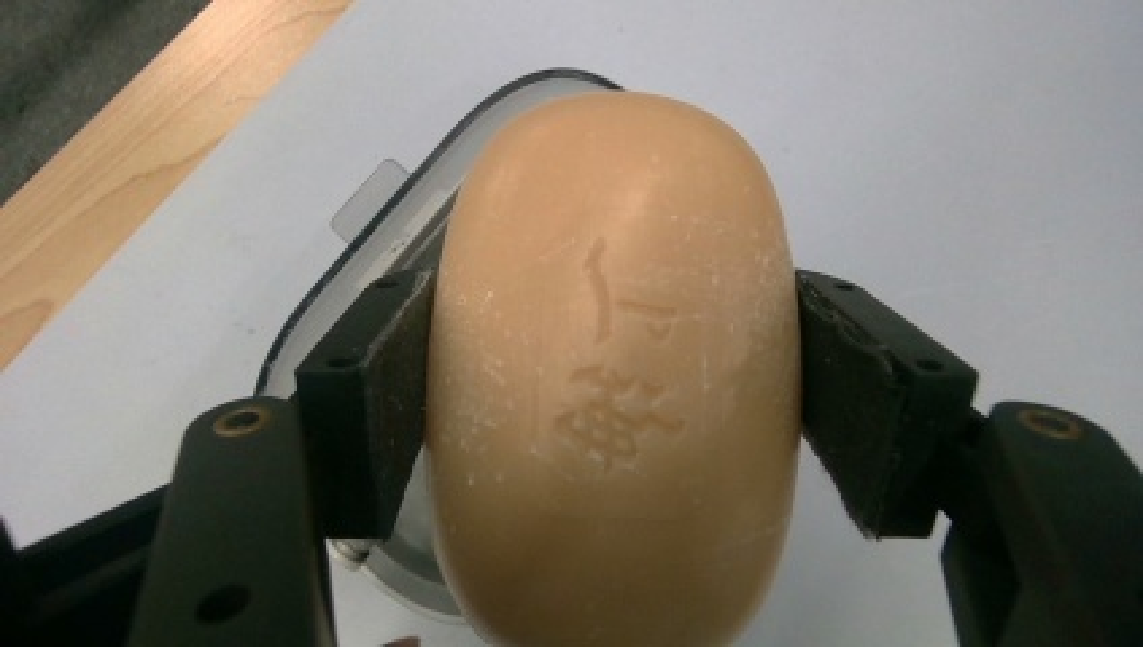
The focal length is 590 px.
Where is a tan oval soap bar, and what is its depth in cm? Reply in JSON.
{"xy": [615, 405], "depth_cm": 8.1}
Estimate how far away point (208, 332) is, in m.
0.190
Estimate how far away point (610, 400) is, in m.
0.081
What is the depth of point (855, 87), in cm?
19.7
